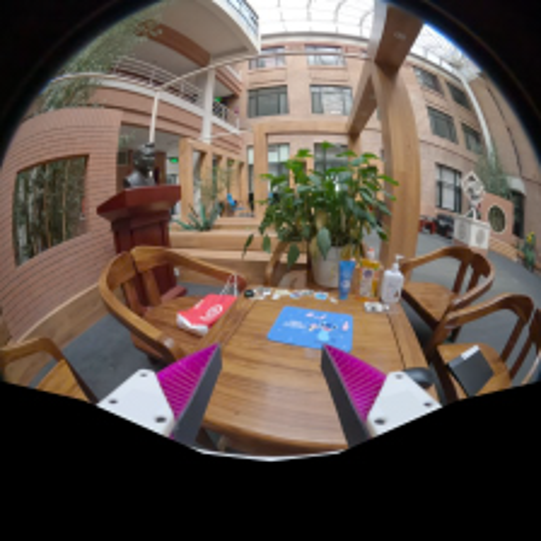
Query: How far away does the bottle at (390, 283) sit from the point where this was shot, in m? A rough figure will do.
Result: 0.75m or so.
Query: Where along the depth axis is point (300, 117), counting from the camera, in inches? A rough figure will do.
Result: Depth: 247in.
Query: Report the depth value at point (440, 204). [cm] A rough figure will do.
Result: The depth is 622cm.
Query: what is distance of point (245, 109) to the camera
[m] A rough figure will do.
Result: Somewhere near 6.64m.
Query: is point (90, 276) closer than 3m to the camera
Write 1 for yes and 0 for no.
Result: 1
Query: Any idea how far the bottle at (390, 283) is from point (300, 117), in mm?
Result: I get 7970mm.
